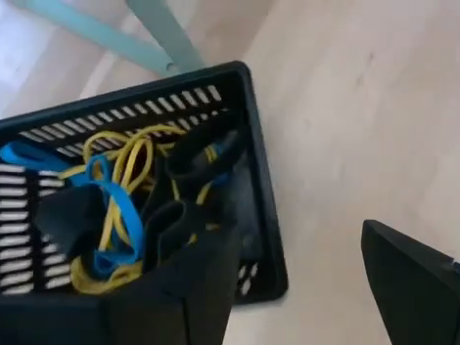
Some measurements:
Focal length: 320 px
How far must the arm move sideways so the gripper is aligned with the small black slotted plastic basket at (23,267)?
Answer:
Left 5.9 in.
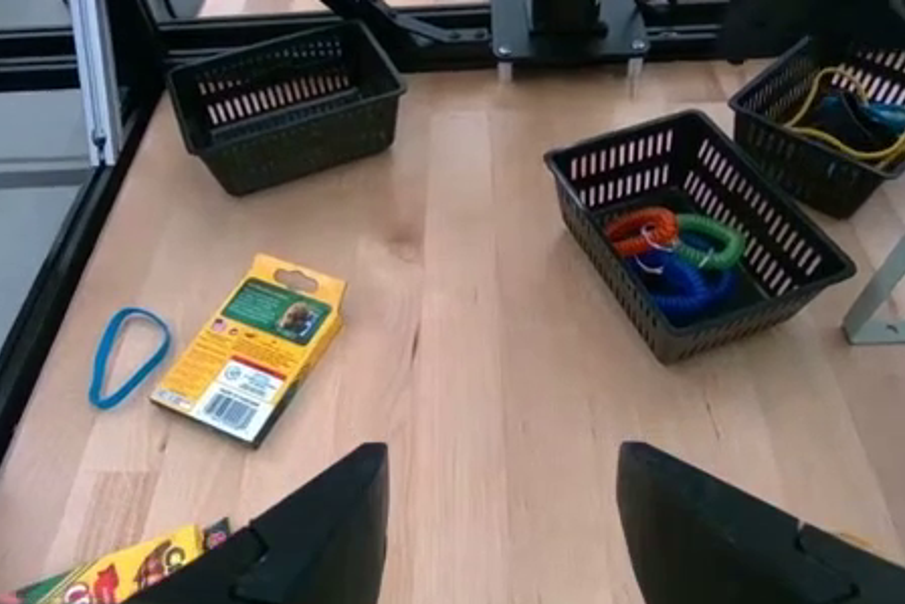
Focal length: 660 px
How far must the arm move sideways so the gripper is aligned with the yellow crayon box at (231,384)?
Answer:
Left 5.3 in.
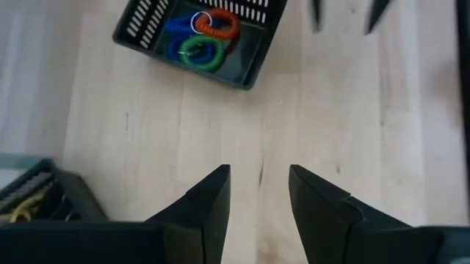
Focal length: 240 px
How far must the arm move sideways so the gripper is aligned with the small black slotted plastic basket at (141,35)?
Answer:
Left 4.8 in.
